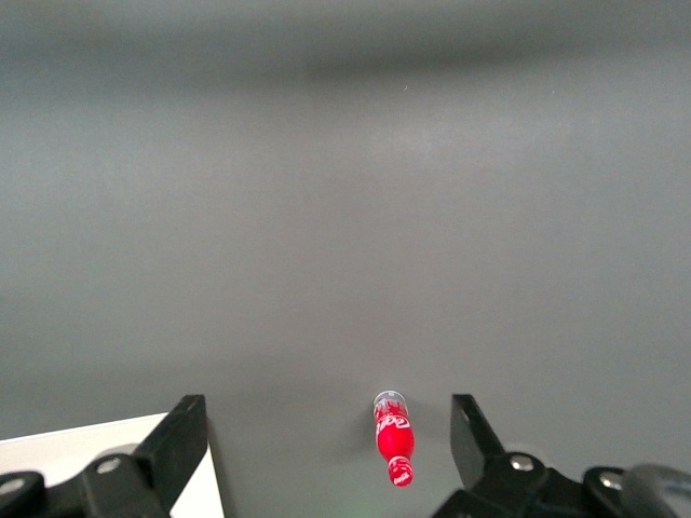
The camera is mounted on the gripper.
Operator: Tell me which of the spot at x=498, y=365 and the bottle sits nearer to the lens. Tell me briefly.
Robot: The bottle is in front.
